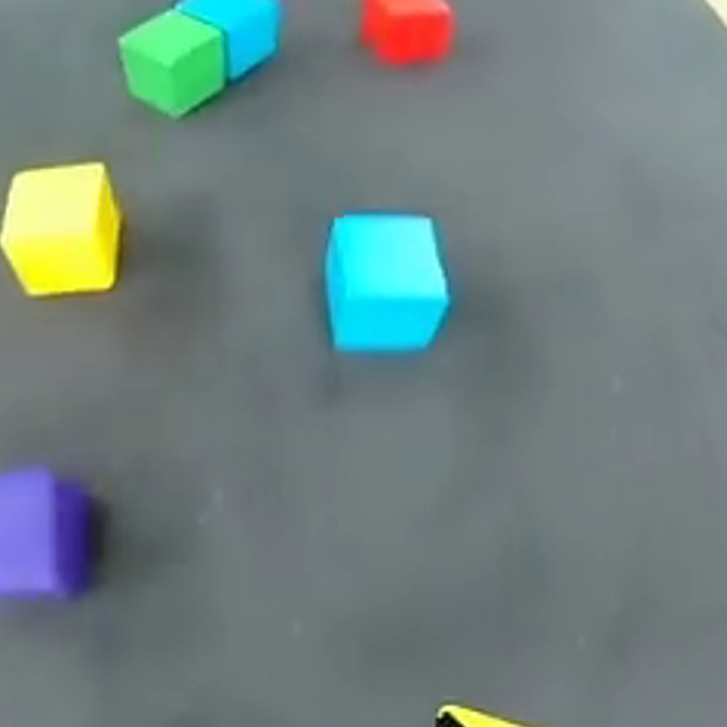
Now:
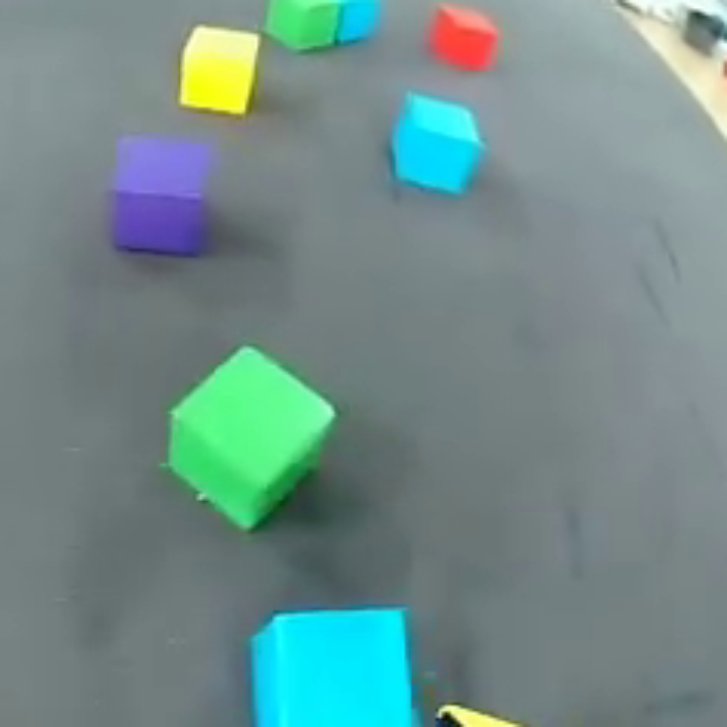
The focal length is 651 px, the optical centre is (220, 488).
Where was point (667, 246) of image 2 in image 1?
[704, 309]
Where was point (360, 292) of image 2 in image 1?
[295, 592]
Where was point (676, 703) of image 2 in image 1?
out of view
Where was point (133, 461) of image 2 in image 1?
out of view
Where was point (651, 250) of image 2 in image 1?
[685, 327]
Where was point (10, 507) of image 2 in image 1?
out of view
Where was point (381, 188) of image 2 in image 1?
[314, 374]
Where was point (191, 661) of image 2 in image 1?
out of view
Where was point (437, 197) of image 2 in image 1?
[392, 362]
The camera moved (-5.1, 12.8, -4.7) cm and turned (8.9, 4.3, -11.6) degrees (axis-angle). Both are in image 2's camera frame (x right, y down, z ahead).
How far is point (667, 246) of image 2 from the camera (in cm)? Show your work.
In image 1: (704, 309)
Lens distortion: too large to triangulate
Depth by eye ≈ 26.8 cm
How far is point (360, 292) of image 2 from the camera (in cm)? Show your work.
In image 1: (295, 592)
Lens distortion: too large to triangulate
Depth by eye ≈ 22.0 cm
